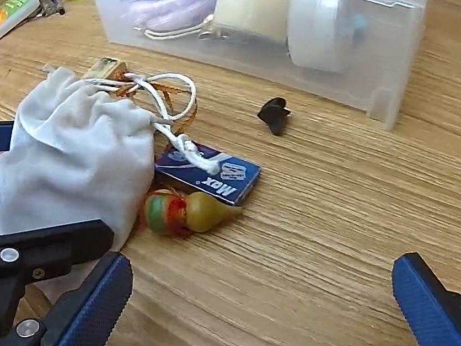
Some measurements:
**How far does the small gourd charm extend at its longest (metres)? Round it. Answer in a sentence.**
The actual length of the small gourd charm is close to 0.04 meters.

**Quick one: is the small gourd charm under 0.03 meters wide? Reply YES or NO.**
YES.

**Is the small gourd charm or the small black clip near (273,113) the nearer one? Answer in a sentence.**
Looking at the small gourd charm and the small black clip near (273,113), the camera sits closer to the small gourd charm.

